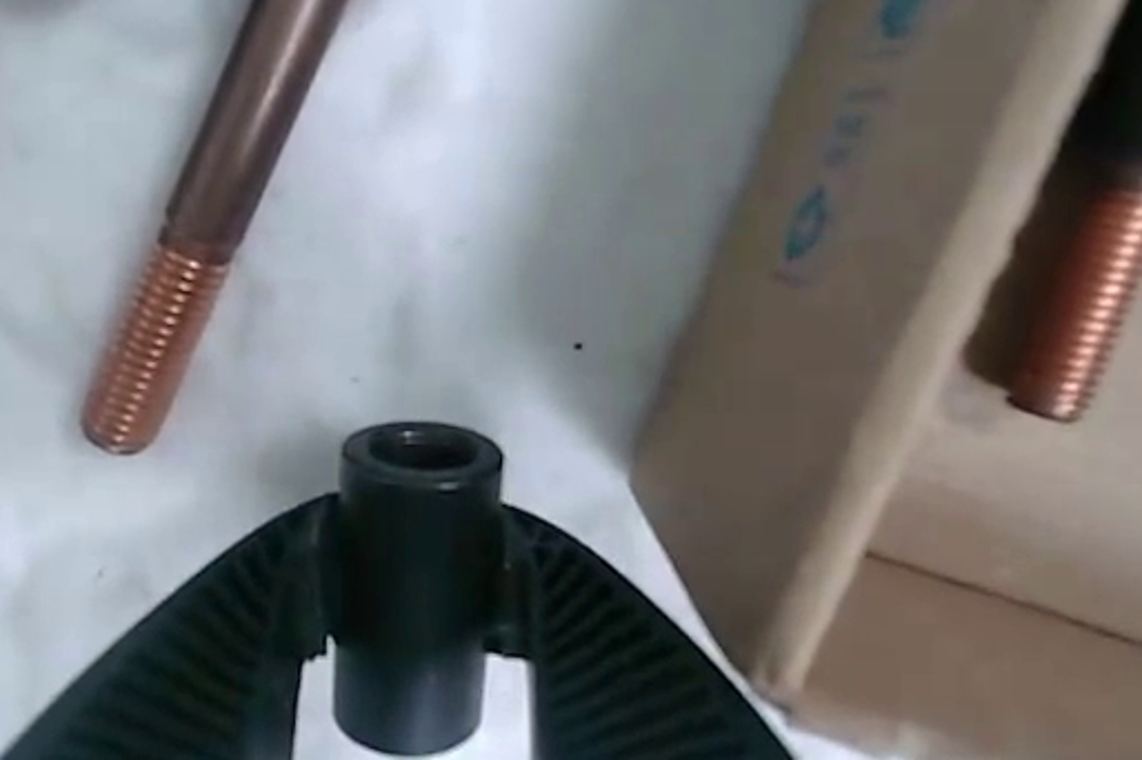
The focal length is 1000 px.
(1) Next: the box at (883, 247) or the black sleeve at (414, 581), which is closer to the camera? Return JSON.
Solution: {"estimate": "box"}
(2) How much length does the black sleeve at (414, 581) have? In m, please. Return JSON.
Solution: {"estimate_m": 0.041}
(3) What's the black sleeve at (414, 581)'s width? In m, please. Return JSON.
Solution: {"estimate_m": 0.025}
